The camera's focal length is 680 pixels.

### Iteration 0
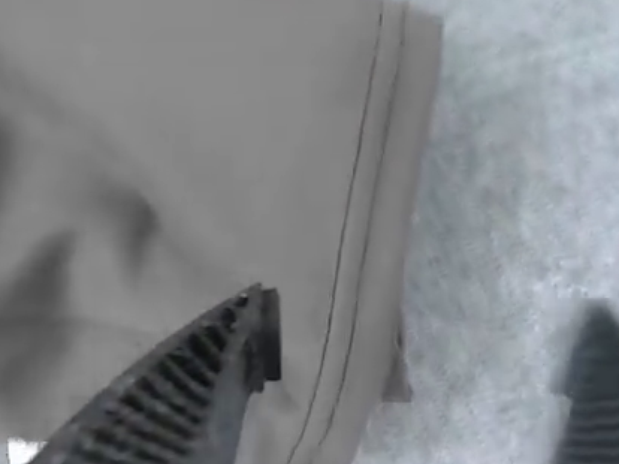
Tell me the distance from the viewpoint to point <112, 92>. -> 190 mm, roughly.
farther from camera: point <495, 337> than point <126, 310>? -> yes

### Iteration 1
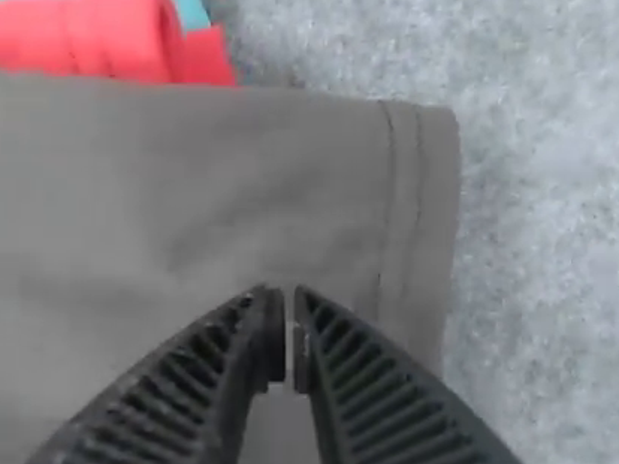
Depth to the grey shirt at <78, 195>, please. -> It's roughly 132 mm from the lens.
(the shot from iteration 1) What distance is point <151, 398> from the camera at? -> Roughly 100 mm from the viewpoint.
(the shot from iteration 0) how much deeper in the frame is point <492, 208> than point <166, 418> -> 157 mm, approximately.

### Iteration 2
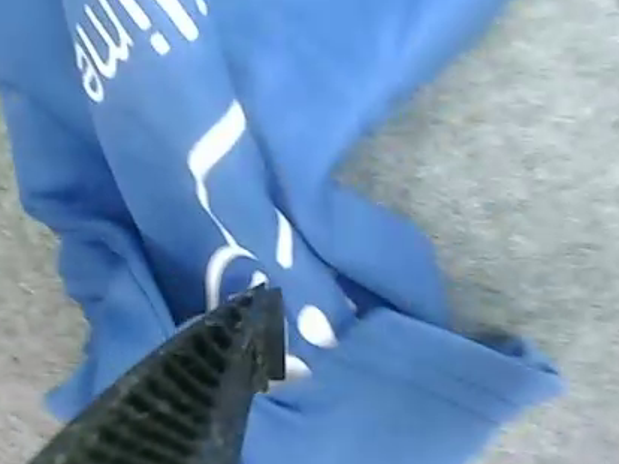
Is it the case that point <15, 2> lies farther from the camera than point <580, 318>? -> no
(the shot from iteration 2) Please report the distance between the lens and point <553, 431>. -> It's about 234 mm away.
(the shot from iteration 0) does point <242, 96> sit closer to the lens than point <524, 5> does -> yes
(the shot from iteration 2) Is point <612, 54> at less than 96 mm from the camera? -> no
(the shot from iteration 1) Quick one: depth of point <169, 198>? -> Roughly 134 mm from the viewpoint.
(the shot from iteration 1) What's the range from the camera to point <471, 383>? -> Somewhere near 195 mm.
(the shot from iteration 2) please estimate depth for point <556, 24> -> About 163 mm.
